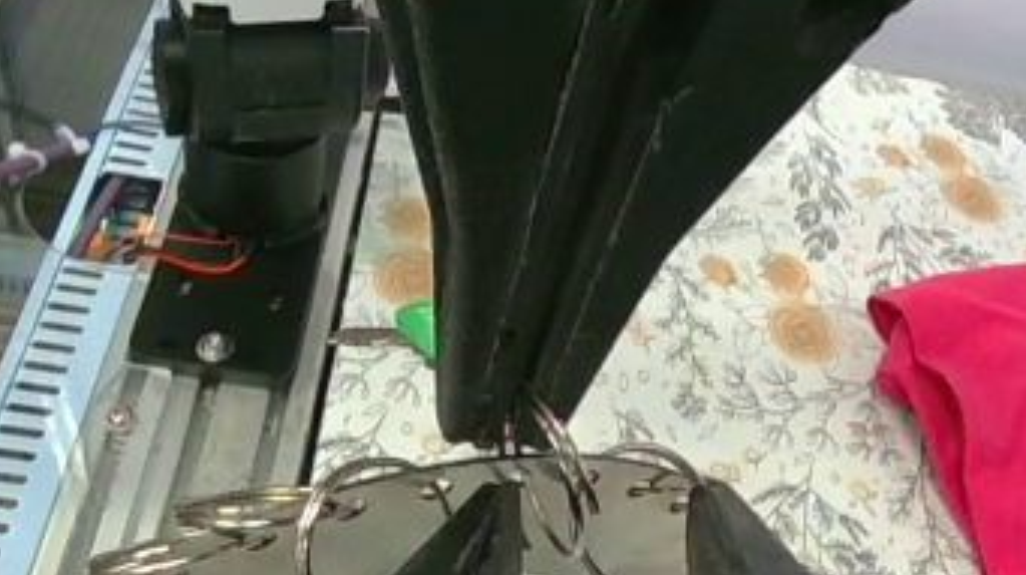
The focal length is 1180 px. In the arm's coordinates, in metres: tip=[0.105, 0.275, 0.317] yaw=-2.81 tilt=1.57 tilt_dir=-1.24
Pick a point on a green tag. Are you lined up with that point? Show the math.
Green tag: at (410, 317)
Spot straight below the gripper: (606, 506)
Gap right in the image ≈ -0.028 m
Gap up in the image ≈ 0.282 m
Image right, in the arm's axes = (cos(yaw), sin(yaw)) = (cos(-2.81), sin(-2.81)) = (-0.946, -0.326)
Image up, in the arm's axes = (-sin(yaw), cos(yaw)) = (0.326, -0.946)
Move = gap right × image right + gap up × image up = -0.028 × (-0.946, -0.326) + 0.282 × (0.326, -0.946) = (0.118, -0.258) m
New position = tip + move = (0.105, 0.275) + (0.118, -0.258) = (0.223, 0.017) m
Length of the move = √(0.118² + (-0.258)²) = 0.284 m
Lined up (within 0.02 m)? 0.284 ≥ 0.02, so no
